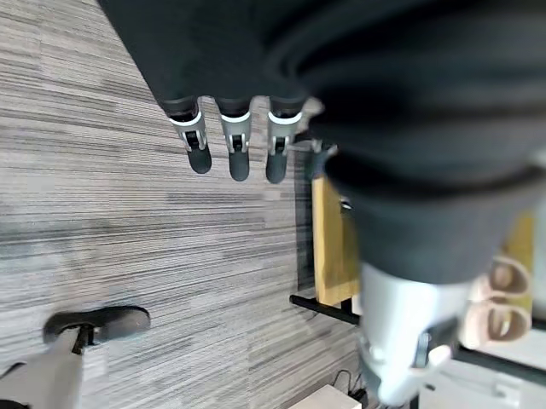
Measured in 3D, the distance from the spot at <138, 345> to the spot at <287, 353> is 456mm.
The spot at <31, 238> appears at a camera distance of 474mm.
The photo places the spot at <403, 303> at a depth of 86mm.
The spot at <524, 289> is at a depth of 559mm.
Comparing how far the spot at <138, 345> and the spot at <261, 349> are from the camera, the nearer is the spot at <138, 345>.
